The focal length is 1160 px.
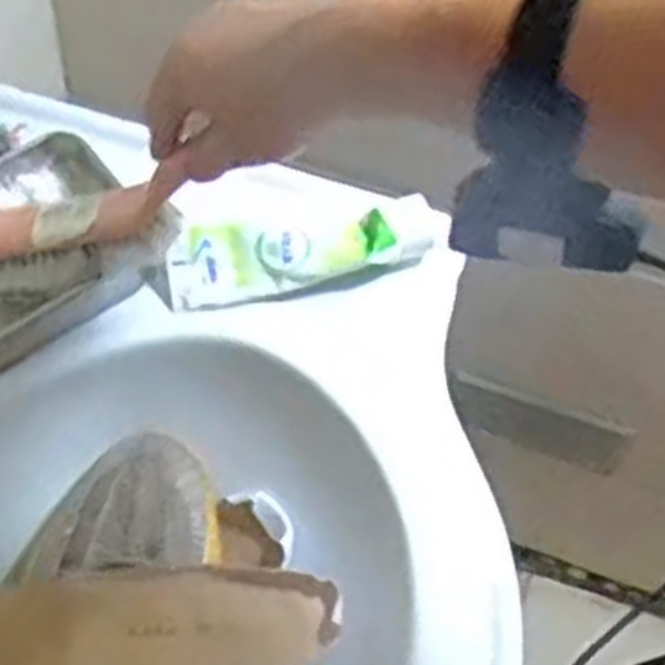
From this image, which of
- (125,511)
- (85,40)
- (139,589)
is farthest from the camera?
(85,40)

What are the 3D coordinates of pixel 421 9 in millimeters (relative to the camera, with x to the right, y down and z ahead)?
(31, -114, 432)

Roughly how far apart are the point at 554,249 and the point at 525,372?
24.30 inches

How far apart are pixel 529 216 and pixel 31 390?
31.9cm

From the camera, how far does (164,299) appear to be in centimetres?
64.5

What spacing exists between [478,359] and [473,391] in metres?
0.047

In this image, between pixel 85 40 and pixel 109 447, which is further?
pixel 85 40

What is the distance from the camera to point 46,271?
0.617 metres

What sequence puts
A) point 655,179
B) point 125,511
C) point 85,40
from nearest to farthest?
1. point 655,179
2. point 125,511
3. point 85,40

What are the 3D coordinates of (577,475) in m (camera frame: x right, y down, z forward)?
(0.242, 0.142, 1.148)

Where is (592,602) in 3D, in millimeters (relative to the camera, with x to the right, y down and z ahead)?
(304, 317, 1346)

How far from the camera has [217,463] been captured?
654mm

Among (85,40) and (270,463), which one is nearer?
(270,463)

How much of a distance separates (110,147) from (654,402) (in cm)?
55.6

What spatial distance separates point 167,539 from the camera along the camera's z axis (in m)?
0.605

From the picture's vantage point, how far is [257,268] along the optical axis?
2.122 ft

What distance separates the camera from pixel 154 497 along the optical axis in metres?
0.627

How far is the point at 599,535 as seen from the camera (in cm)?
125.0

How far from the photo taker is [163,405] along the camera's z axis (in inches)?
25.56

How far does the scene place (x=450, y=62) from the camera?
1.438ft

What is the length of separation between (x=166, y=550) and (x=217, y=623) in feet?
0.202

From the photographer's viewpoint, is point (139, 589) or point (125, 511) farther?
point (125, 511)

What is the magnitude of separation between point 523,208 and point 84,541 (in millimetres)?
325
